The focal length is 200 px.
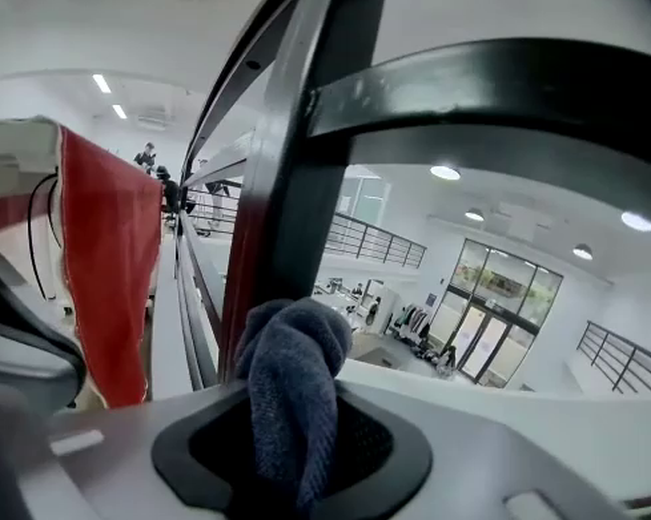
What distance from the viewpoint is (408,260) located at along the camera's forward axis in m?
6.85

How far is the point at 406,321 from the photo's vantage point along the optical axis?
714.0 centimetres

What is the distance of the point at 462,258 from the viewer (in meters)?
6.52

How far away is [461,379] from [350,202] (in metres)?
6.82

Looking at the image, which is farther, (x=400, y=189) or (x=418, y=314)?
(x=418, y=314)

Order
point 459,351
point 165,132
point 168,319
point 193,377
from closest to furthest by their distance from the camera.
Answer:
point 193,377
point 168,319
point 165,132
point 459,351

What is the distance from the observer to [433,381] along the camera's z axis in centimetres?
129.1

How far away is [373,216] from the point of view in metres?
5.36

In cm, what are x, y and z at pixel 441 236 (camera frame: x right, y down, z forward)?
(418.8, -91.1, 692.6)

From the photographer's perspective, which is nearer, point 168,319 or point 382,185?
point 168,319

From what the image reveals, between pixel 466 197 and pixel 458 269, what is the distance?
2.42 meters

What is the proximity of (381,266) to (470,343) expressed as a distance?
4.45m

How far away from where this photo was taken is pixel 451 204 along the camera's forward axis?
6189 millimetres

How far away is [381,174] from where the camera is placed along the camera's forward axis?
4.56 m

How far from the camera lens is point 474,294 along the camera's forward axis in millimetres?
6099

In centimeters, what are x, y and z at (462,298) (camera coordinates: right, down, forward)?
(481.2, 123.7, 636.3)

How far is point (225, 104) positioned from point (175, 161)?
24.104ft
